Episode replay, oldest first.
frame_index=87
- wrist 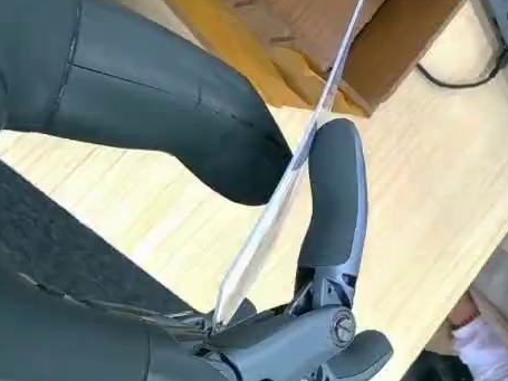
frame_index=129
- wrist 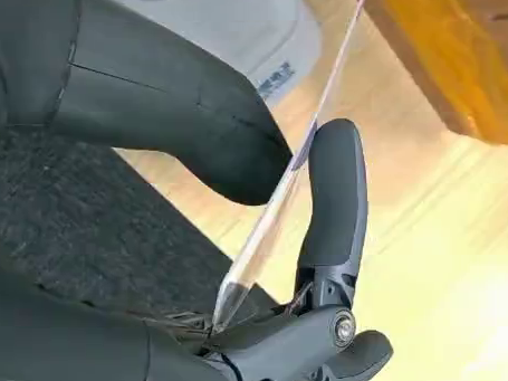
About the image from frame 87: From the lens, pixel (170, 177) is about 358 millimeters away.
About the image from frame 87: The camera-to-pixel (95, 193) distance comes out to 333 millimeters.
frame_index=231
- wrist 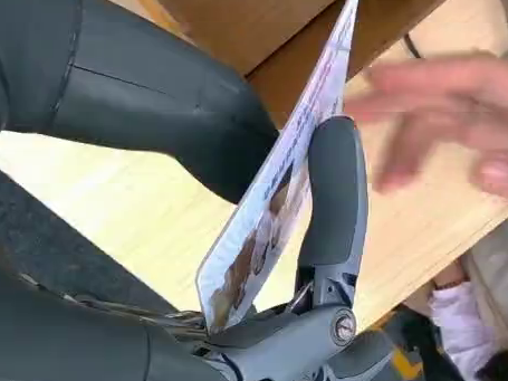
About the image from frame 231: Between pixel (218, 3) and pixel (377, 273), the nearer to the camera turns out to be pixel (218, 3).
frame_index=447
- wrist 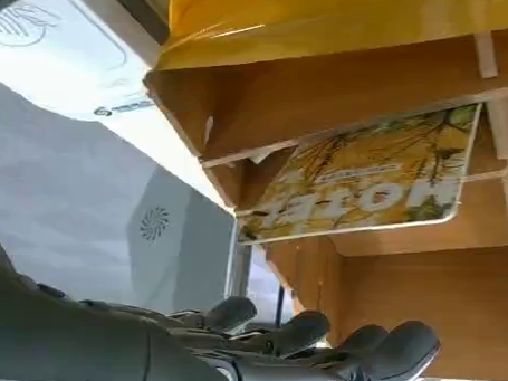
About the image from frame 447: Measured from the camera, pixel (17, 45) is 204 millimeters away.
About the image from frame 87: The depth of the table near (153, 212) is 358 millimeters.
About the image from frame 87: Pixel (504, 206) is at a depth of 603 millimeters.
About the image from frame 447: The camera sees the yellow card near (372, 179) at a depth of 110 millimeters.
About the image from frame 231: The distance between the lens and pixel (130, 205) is 383 millimeters.
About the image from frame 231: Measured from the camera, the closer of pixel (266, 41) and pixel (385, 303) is pixel (266, 41).
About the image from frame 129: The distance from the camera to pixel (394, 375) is 332 millimeters.
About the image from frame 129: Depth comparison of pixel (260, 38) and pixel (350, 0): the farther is pixel (350, 0).
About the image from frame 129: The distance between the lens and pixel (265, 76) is 214 millimeters.
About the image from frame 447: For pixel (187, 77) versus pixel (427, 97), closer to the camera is pixel (427, 97).
